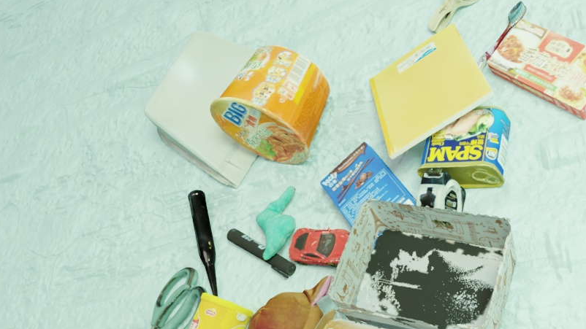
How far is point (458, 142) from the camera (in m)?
0.78
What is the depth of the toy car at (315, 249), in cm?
86.4
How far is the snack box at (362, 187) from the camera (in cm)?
86.0
